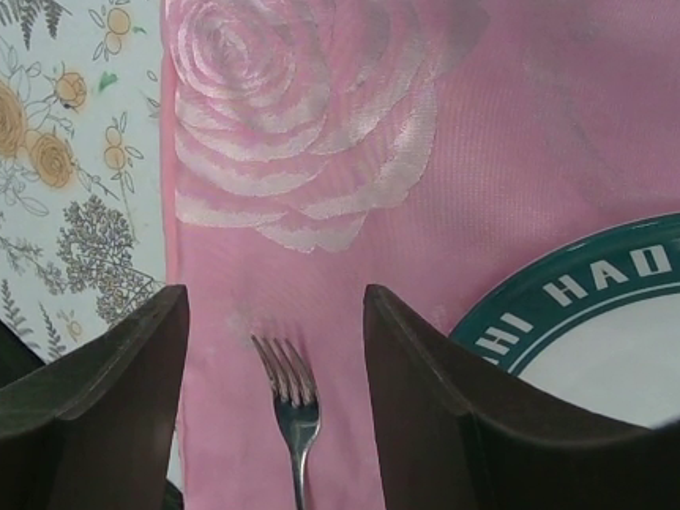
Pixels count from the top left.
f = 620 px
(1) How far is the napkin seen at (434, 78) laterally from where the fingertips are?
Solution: right by 5.2 cm
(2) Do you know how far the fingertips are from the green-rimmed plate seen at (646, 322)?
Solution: 11.9 cm
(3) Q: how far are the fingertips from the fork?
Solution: 12.6 cm
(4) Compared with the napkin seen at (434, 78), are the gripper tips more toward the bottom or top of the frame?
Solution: bottom
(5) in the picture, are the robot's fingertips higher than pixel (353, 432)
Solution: yes
